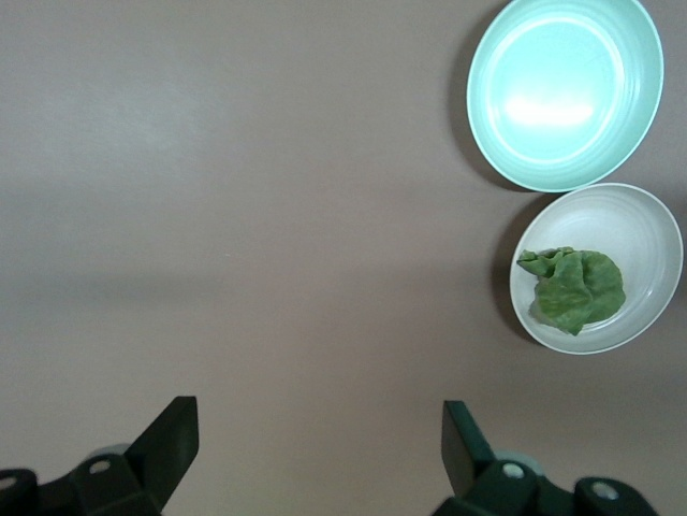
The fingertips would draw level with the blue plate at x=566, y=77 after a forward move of 11.1 inches.
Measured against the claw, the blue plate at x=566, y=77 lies right.
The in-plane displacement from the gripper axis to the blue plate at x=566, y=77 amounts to 9.3 inches to the right and 9.0 inches up.
